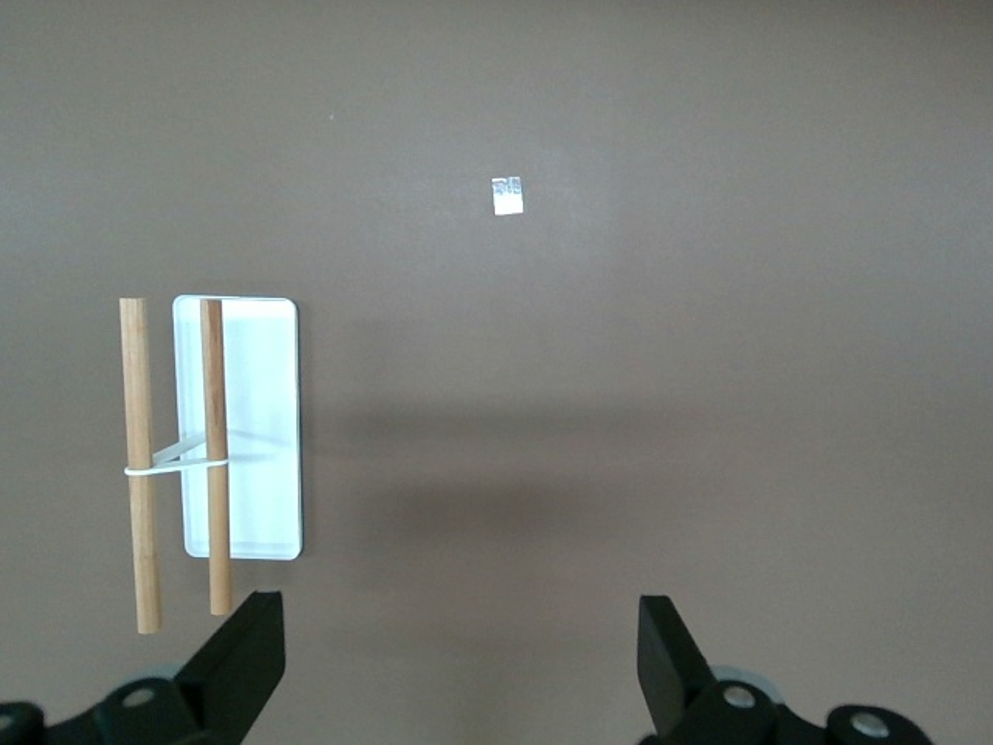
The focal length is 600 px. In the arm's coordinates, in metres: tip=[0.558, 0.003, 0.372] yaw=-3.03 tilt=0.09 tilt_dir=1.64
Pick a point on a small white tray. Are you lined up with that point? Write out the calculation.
Small white tray: pixel (259, 325)
Spot straight below the gripper: (491, 375)
Offset right in the image ≈ -0.201 m
Offset up in the image ≈ 0.049 m
Image right, in the arm's axes = (cos(yaw), sin(yaw)) = (cos(-3.03), sin(-3.03)) = (-0.994, -0.111)
Image up, in the arm's axes = (-sin(yaw), cos(yaw)) = (0.111, -0.994)
Move = offset right × image right + offset up × image up = -0.201 × (-0.994, -0.111) + 0.049 × (0.111, -0.994) = (0.205, -0.026) m
Goal = tip + move = (0.558, 0.003) + (0.205, -0.026) = (0.763, -0.023) m
Length of the move = √(0.205² + (-0.026)²) = 0.207 m
Lined up (within 0.02 m)? 0.207 ≥ 0.02, so no
